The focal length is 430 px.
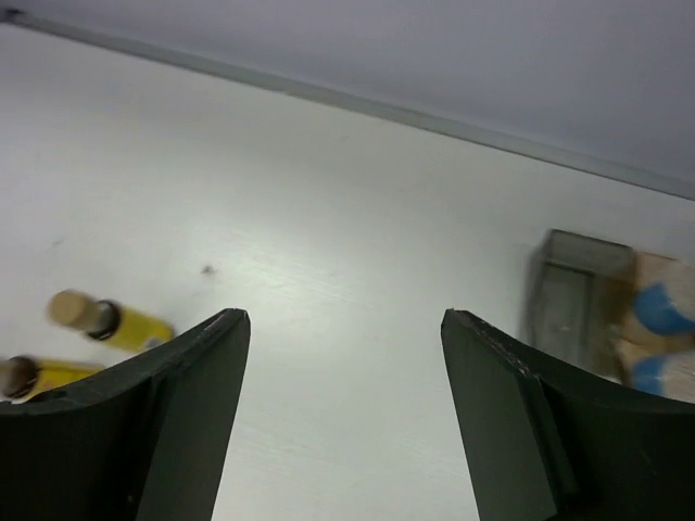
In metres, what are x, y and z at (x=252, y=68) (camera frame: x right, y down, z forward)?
(-0.126, -0.262, 0.588)

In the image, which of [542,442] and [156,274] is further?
[156,274]

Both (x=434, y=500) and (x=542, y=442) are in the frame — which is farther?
(x=434, y=500)

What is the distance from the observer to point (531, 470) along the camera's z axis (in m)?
0.077

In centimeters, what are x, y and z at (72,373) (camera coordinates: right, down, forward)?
(-25.0, 10.6, 39.0)

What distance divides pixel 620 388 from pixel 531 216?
1.467 feet

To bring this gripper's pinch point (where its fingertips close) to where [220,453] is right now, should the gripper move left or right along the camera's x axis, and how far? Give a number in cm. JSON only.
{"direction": "left", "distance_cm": 3.5}

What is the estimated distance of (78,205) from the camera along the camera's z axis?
0.520m

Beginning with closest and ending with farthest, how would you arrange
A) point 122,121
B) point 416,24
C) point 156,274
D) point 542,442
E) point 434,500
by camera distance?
1. point 542,442
2. point 434,500
3. point 416,24
4. point 156,274
5. point 122,121

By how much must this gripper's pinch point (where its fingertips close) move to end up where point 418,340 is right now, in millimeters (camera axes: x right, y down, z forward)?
(78, 64, 297)

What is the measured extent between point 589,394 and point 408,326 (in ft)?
1.260

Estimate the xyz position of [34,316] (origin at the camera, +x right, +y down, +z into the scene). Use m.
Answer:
(-0.347, 0.065, 0.474)

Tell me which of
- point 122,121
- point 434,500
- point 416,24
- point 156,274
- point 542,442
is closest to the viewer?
point 542,442

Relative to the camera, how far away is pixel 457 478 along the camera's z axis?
400mm

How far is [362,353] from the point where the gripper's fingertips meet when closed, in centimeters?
30.6

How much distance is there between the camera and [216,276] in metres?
0.481

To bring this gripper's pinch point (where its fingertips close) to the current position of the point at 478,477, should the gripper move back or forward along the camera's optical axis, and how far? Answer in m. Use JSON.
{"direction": "back", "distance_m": 0.040}

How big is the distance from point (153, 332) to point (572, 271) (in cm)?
44.0

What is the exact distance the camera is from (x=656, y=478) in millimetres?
50

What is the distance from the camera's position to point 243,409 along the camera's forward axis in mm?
430

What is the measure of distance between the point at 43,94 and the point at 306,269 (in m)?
0.455

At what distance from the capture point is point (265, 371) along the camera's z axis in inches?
17.40

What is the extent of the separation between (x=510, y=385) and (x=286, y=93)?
1.806 ft

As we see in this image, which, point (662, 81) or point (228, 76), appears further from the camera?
point (228, 76)

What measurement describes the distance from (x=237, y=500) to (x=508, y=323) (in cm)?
32.1

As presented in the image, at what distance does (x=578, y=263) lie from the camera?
17.72 inches

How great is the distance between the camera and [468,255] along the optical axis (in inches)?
18.70
